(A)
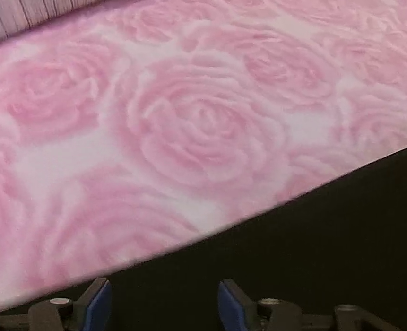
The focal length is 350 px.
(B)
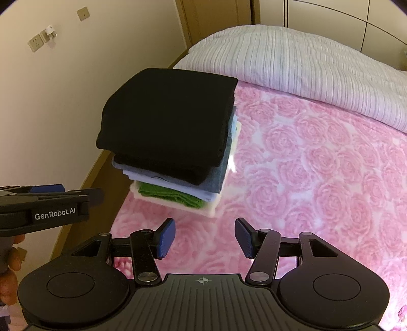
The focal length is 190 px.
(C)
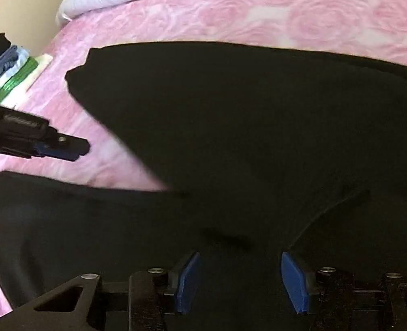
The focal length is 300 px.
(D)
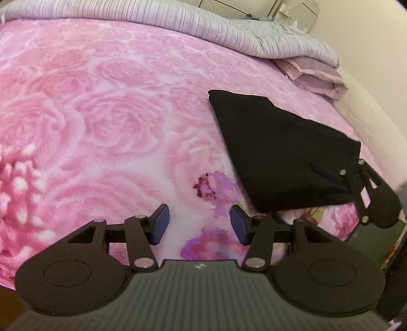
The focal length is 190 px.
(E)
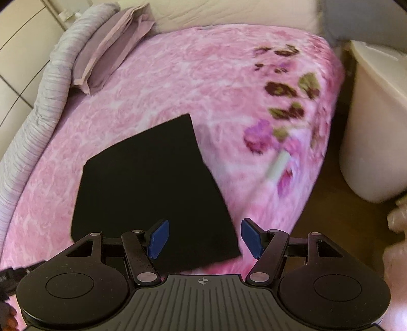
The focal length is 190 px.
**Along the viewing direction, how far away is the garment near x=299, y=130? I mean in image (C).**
The estimated depth of the garment near x=299, y=130 from the camera is 0.254 meters.

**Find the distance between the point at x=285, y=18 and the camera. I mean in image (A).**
From the lens, the point at x=285, y=18 is about 0.374 meters away.

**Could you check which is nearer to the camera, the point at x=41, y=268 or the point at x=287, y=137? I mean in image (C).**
The nearer to the camera, of the point at x=41, y=268 and the point at x=287, y=137, is the point at x=287, y=137.

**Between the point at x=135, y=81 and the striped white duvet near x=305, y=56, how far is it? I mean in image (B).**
Between the striped white duvet near x=305, y=56 and the point at x=135, y=81, the distance is 0.689 meters.

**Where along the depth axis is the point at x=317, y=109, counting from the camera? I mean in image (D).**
The point at x=317, y=109 has a depth from the camera of 0.727 meters.

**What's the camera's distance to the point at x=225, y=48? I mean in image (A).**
The camera sees the point at x=225, y=48 at a depth of 0.324 meters.

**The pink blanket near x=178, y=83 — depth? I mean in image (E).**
Seen from the camera, the pink blanket near x=178, y=83 lies at a depth of 0.443 meters.

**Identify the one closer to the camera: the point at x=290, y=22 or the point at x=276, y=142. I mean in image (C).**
In the comparison between the point at x=290, y=22 and the point at x=276, y=142, the closer to the camera is the point at x=276, y=142.

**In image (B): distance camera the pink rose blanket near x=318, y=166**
Measured from the camera, the pink rose blanket near x=318, y=166 is 0.513 meters away.

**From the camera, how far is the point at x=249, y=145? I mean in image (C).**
Judging by eye, the point at x=249, y=145 is 0.269 meters from the camera.

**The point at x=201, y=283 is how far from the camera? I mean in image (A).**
The camera sees the point at x=201, y=283 at a depth of 0.187 meters.

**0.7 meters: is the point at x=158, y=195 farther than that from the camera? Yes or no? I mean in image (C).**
No.

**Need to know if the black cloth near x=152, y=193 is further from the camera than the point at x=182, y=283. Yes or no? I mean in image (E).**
Yes.

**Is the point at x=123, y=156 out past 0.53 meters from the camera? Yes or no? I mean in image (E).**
No.

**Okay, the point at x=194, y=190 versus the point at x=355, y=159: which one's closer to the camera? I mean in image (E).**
When the point at x=194, y=190 and the point at x=355, y=159 are compared by distance to the camera, the closer is the point at x=194, y=190.

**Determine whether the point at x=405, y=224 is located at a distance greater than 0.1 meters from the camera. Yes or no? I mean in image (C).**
Yes.

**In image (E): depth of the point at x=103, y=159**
The z-distance from the camera to the point at x=103, y=159 is 0.307 meters.

